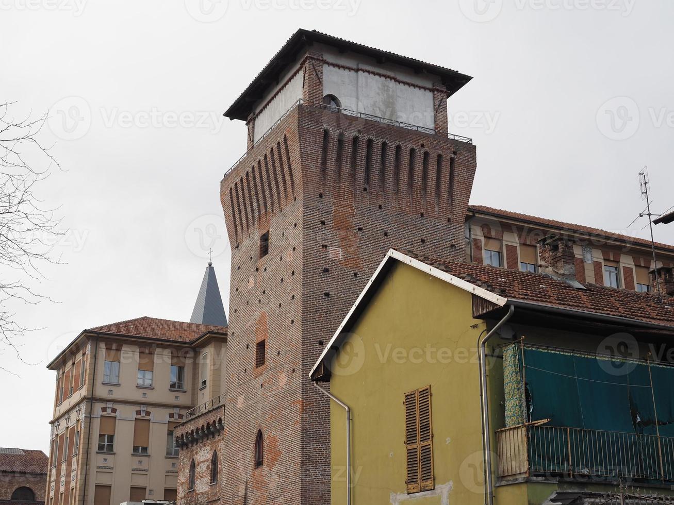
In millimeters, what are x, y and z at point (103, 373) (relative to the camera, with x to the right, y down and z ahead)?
(-12517, 6507, 47844)

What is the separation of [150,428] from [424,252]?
21607 millimetres

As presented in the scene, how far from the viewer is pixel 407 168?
33.5 m

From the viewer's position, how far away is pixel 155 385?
48.4m

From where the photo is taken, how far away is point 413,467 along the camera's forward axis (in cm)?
1870

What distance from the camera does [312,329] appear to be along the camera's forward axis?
3017 centimetres

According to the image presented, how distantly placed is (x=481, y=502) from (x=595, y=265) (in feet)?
85.7

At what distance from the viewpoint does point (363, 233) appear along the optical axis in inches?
1272

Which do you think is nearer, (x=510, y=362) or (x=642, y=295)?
(x=510, y=362)

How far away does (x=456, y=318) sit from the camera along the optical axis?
18062mm

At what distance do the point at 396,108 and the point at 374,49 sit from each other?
2.38m

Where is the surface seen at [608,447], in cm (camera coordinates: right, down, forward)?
(499, 359, 1641)

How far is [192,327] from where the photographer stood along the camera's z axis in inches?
2083

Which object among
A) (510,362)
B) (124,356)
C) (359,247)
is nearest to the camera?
(510,362)

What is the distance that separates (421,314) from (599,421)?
4.57 metres

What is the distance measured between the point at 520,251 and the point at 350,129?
1073 centimetres

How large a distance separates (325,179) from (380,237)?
2.95m

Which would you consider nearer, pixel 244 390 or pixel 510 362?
pixel 510 362

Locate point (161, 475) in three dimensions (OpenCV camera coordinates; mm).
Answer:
(-9275, 11791, 47094)

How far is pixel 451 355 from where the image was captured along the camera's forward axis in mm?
18000

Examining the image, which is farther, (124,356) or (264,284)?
(124,356)

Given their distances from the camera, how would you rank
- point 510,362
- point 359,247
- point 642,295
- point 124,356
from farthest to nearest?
point 124,356, point 359,247, point 642,295, point 510,362

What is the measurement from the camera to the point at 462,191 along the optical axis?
114 feet
